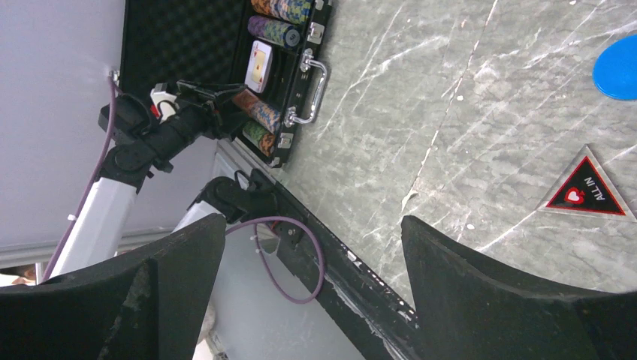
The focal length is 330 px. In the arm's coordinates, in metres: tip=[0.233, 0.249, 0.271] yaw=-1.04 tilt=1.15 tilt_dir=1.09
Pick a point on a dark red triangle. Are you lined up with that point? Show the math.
Dark red triangle: at (588, 188)
Where the gripper would land if lowered straight down: (522, 200)
Gap right in the image ≈ 0.052 m
Gap up in the image ≈ 0.011 m
Image right, in the arm's axes = (cos(yaw), sin(yaw)) = (cos(-1.04), sin(-1.04)) = (0.506, -0.862)
Image up, in the arm's axes = (-sin(yaw), cos(yaw)) = (0.862, 0.506)
Move = gap right × image right + gap up × image up = 0.052 × (0.506, -0.862) + 0.011 × (0.862, 0.506) = (0.036, -0.039) m
Goal = tip + move = (0.233, 0.249) + (0.036, -0.039) = (0.269, 0.210) m
Distance to move = √(0.036² + (-0.039)²) = 0.053 m
Lined up (within 0.02 m)? 0.053 ≥ 0.02, so no
